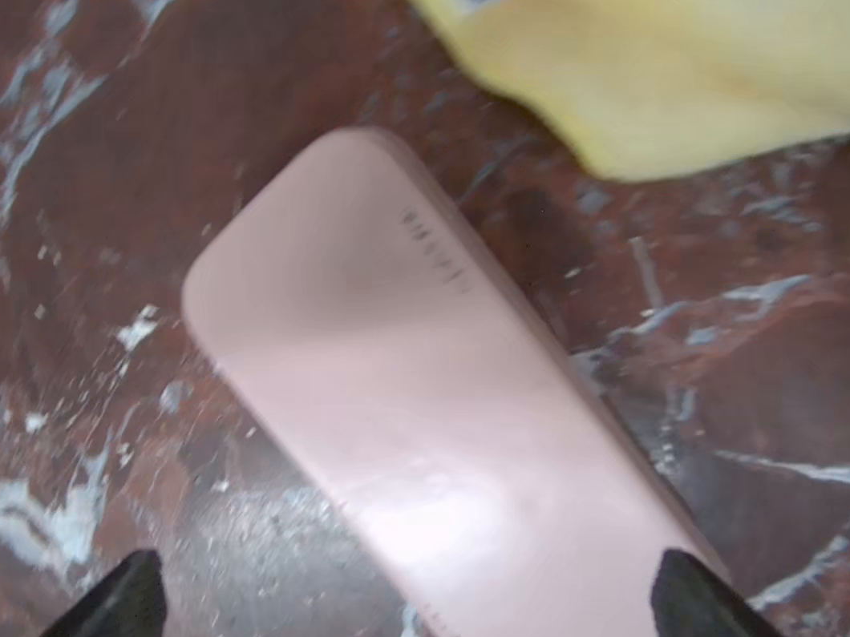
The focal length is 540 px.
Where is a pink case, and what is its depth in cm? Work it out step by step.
Location: (362, 320)
Endpoints: (358, 534), (570, 365)
Apparent size = √((570 - 358)² + (534 - 365)²) = 271 px
True size ≈ 6.9 cm
Depth = focal length · true size / apparent size = 540 · 6.9 / 271 = 13.7 cm
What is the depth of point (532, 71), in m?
0.132
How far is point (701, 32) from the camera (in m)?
0.120
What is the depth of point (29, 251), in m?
0.173
